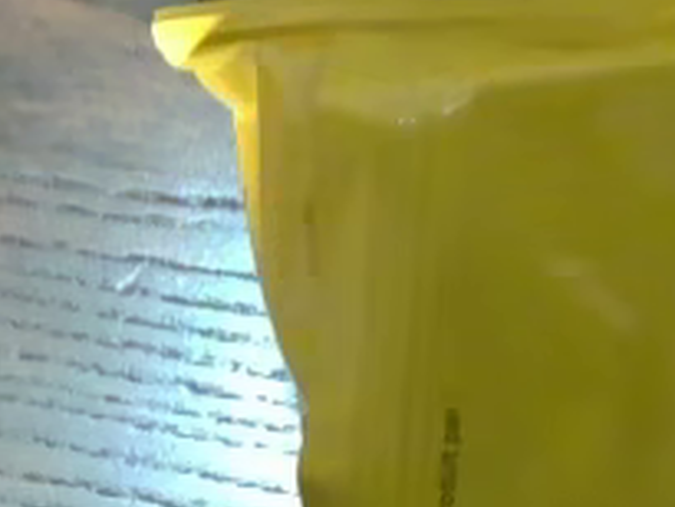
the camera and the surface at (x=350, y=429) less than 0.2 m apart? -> Yes.
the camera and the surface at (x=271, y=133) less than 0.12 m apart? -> Yes.
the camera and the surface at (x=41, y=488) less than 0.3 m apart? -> Yes.
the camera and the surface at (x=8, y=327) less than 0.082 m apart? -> No.
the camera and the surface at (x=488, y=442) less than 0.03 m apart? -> No.
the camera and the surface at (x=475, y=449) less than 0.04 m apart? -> No.
